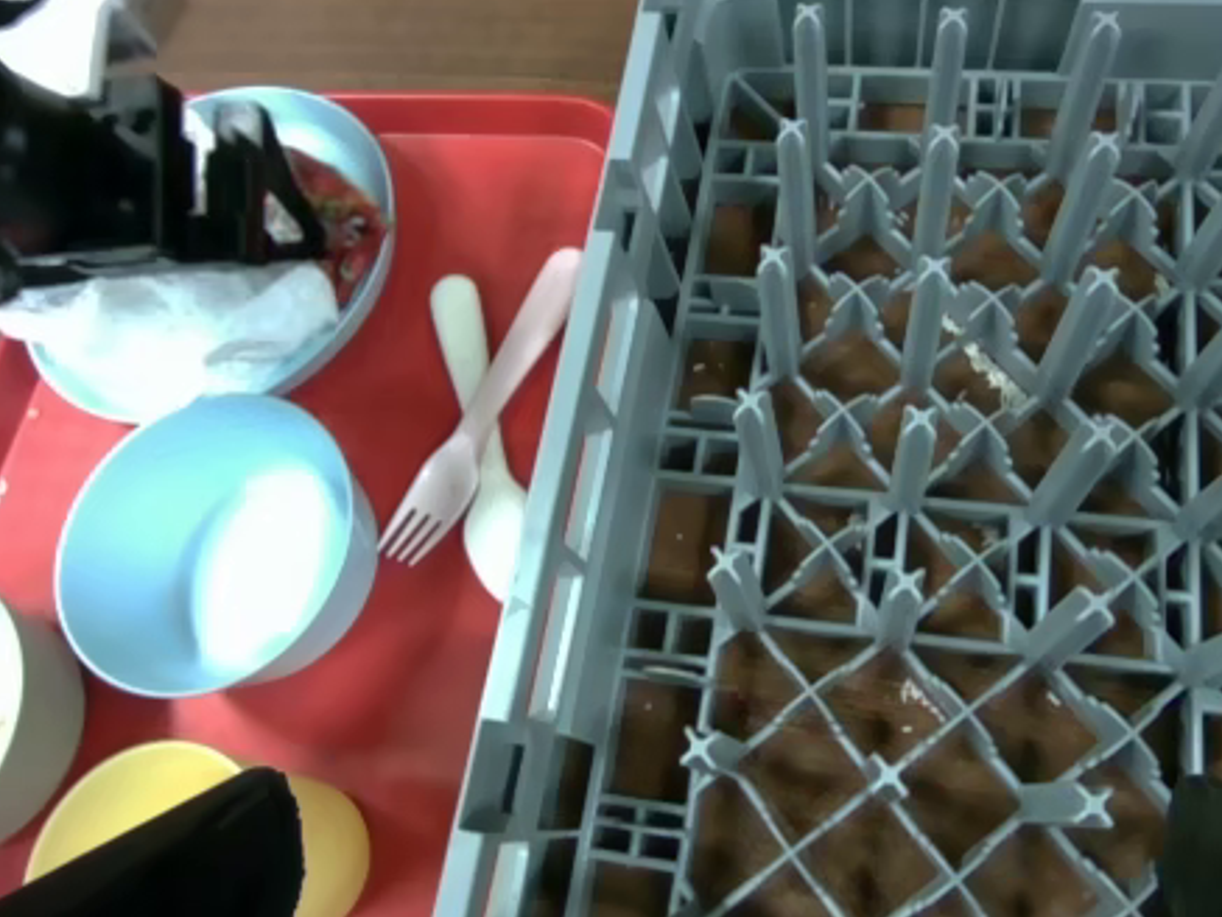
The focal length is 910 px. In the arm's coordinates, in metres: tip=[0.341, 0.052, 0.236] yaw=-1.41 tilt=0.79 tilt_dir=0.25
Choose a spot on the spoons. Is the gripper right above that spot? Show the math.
Spoons: at (493, 543)
Spot straight below the gripper: (793, 823)
Error right in the picture ≈ -0.118 m
Error up in the picture ≈ 0.104 m
Picture right, in the arm's axes = (cos(yaw), sin(yaw)) = (cos(-1.41), sin(-1.41)) = (0.160, -0.987)
Picture up, in the arm's axes = (-sin(yaw), cos(yaw)) = (0.987, 0.160)
Move = error right × picture right + error up × picture up = -0.118 × (0.160, -0.987) + 0.104 × (0.987, 0.160) = (0.084, 0.133) m
Target = tip + move = (0.341, 0.052) + (0.084, 0.133) = (0.425, 0.185) m
Length of the move = √(0.084² + 0.133²) = 0.157 m
Lined up (within 0.02 m)? 0.157 ≥ 0.02, so no
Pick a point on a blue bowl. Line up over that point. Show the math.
Blue bowl: at (211, 554)
Spot straight below the gripper: (793, 823)
Error right in the picture ≈ -0.243 m
Error up in the picture ≈ 0.103 m
Picture right, in the arm's axes = (cos(yaw), sin(yaw)) = (cos(-1.41), sin(-1.41)) = (0.160, -0.987)
Picture up, in the arm's axes = (-sin(yaw), cos(yaw)) = (0.987, 0.160)
Move = error right × picture right + error up × picture up = -0.243 × (0.160, -0.987) + 0.103 × (0.987, 0.160) = (0.063, 0.256) m
Target = tip + move = (0.341, 0.052) + (0.063, 0.256) = (0.404, 0.308) m
Length of the move = √(0.063² + 0.256²) = 0.264 m
Already lined up (within 0.02 m)? 0.264 ≥ 0.02, so no
